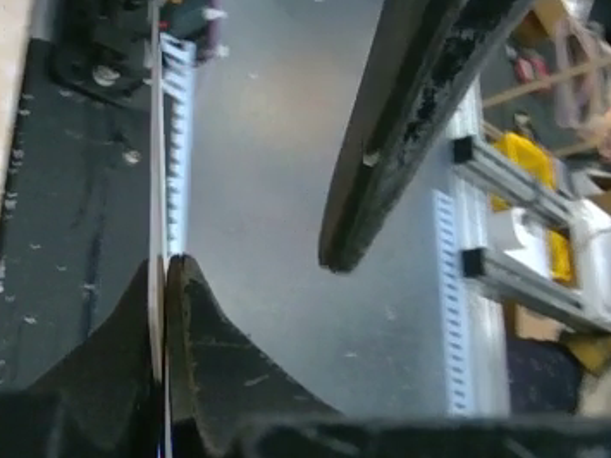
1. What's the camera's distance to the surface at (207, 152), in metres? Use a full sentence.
Measured from the camera, the surface at (207, 152) is 0.518 m away.
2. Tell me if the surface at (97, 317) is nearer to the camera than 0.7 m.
yes
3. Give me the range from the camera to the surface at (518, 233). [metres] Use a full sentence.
Relative to the camera, the surface at (518, 233) sits at a depth of 0.905 m.
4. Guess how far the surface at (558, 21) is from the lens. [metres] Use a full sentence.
From the lens, the surface at (558, 21) is about 2.783 m away.
